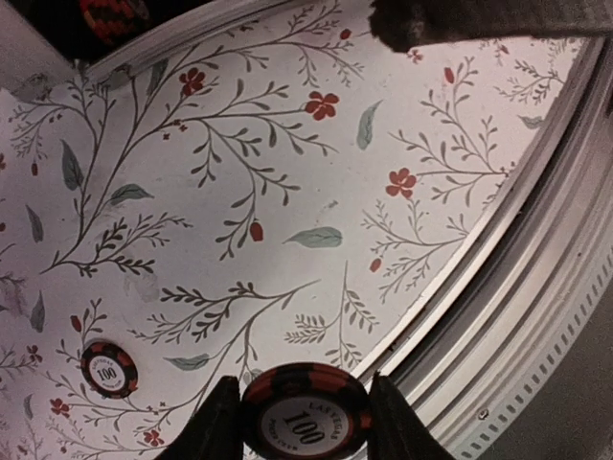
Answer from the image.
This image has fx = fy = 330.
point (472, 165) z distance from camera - 7.3 inches
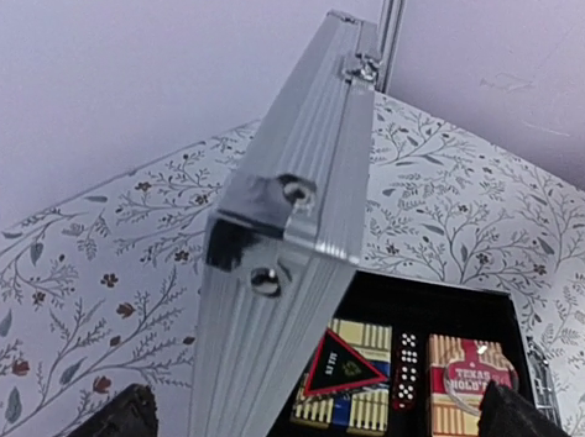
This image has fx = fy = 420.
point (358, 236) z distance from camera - 3.4 inches
